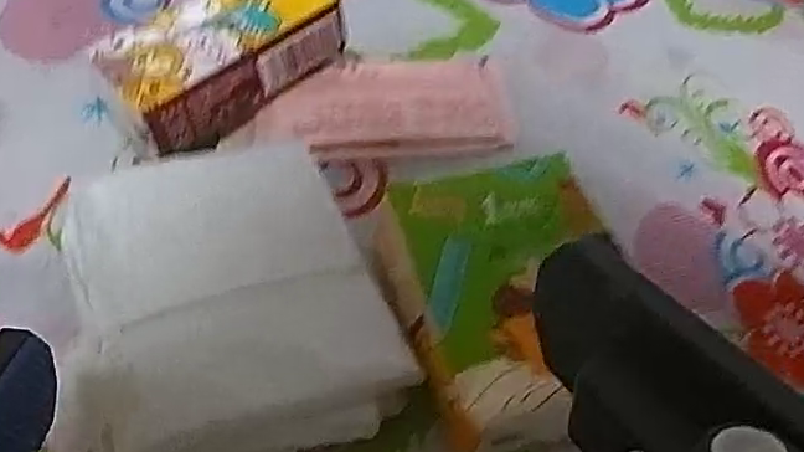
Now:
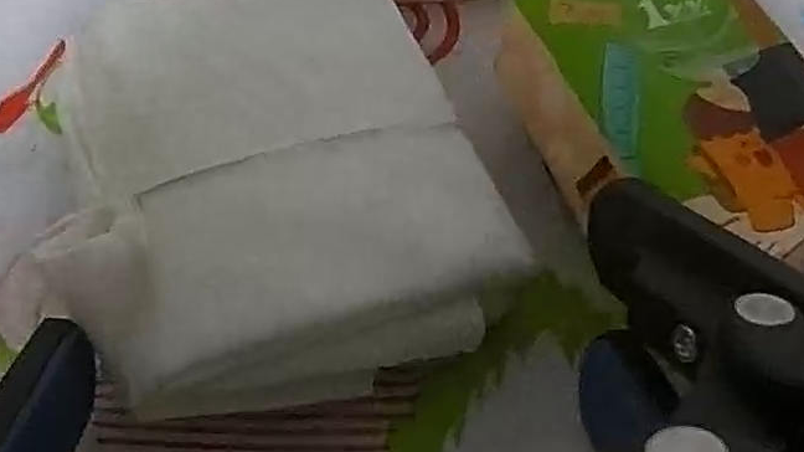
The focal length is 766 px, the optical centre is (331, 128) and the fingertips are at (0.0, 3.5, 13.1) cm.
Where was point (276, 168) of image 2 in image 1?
[226, 306]
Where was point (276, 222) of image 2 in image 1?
[224, 346]
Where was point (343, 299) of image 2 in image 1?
[273, 400]
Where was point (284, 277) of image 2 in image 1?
[229, 385]
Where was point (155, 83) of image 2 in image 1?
[139, 240]
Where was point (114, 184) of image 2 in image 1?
[106, 316]
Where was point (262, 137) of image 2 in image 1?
[217, 282]
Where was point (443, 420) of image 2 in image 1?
out of view
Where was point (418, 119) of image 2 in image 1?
[332, 271]
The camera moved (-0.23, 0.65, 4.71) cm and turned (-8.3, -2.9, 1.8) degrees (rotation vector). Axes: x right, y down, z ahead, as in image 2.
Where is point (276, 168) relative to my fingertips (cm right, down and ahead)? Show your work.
Same point in image 1: (226, 306)
Lens distortion: too large to triangulate
Depth by eye ≈ 12.3 cm
Right of the camera = (x - centre x) * depth / focal length = (276 - 331) * 12.3 / 766 = -0.9 cm
Down from the camera = (y - centre y) * depth / focal length = (168 - 128) * 12.3 / 766 = 0.6 cm
Offset = (right, down, depth) - fingertips = (-0.9, 0.6, 12.3) - (0.0, 3.5, 13.1) = (-0.9, -2.9, -0.8) cm
Between the fingers? no
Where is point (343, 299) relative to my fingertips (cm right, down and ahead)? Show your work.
Same point in image 1: (273, 400)
Lens distortion: too large to triangulate
Depth by eye ≈ 11.1 cm
Right of the camera = (x - centre x) * depth / focal length = (343 - 331) * 11.1 / 766 = 0.2 cm
Down from the camera = (y - centre y) * depth / focal length = (299 - 128) * 11.1 / 766 = 2.5 cm
Offset = (right, down, depth) - fingertips = (0.2, 2.5, 11.1) - (0.0, 3.5, 13.1) = (0.2, -1.0, -2.0) cm
Between the fingers? maybe
